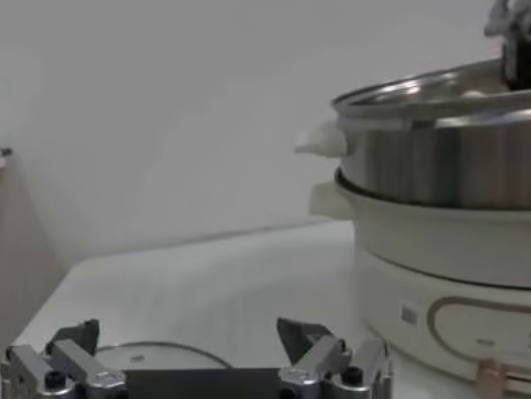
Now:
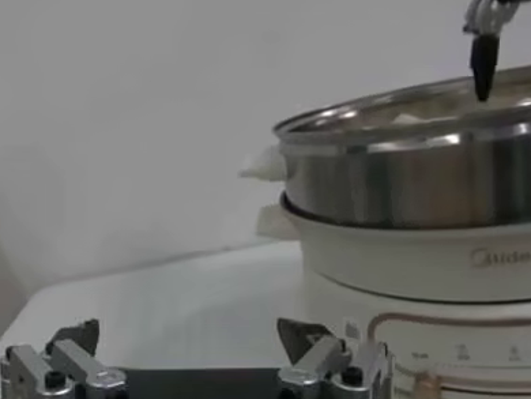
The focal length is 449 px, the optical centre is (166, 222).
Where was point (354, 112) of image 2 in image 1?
[418, 88]
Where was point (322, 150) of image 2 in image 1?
[385, 124]
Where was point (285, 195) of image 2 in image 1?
[340, 172]
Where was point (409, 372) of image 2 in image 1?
[471, 359]
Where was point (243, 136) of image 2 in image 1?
[289, 113]
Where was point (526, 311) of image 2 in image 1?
out of view
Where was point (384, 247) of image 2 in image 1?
[452, 227]
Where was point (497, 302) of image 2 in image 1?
out of view
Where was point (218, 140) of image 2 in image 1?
[263, 117]
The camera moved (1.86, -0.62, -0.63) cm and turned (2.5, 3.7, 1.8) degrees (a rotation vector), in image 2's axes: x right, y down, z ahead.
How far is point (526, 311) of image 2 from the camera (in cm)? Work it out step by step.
Same point in image 1: out of view, so can't triangulate
Depth ~ 28.9 cm
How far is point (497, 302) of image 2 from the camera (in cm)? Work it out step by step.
Same point in image 1: out of view, so can't triangulate
Depth ~ 29.4 cm
